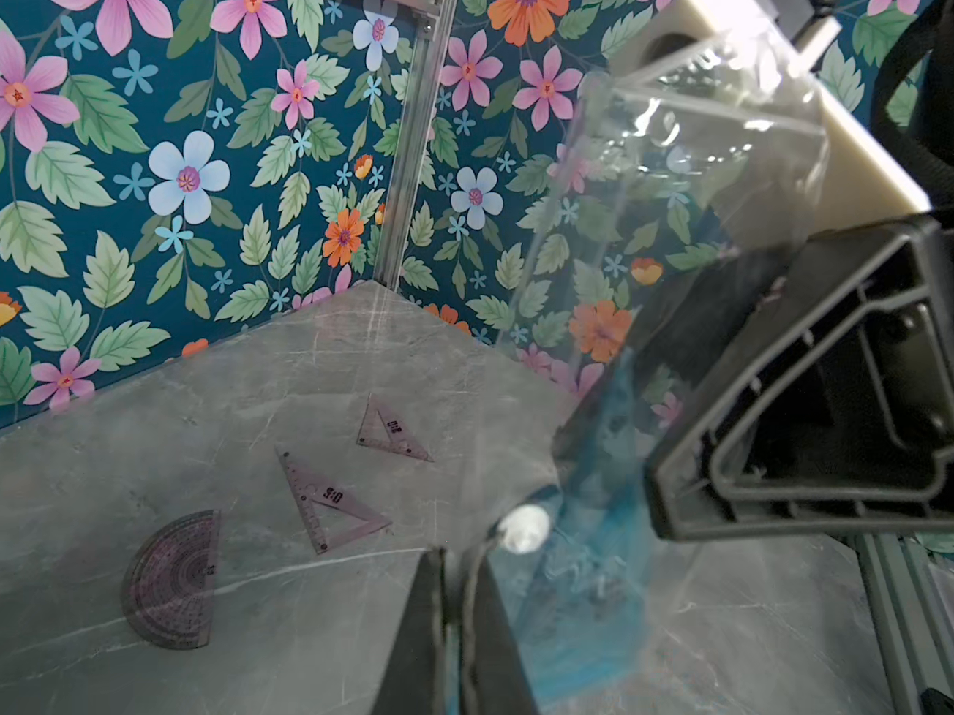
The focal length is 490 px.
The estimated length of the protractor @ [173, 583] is 8.6 centimeters.
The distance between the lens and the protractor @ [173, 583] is 34.8 centimeters.
